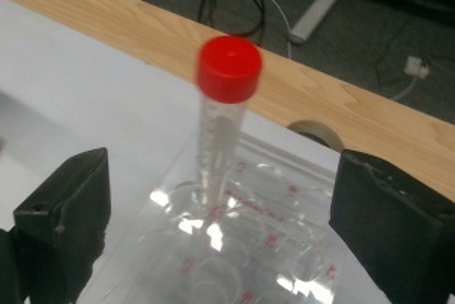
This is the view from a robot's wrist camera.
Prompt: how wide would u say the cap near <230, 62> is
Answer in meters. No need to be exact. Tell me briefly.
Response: The span of the cap near <230, 62> from edge to edge is 0.02m.

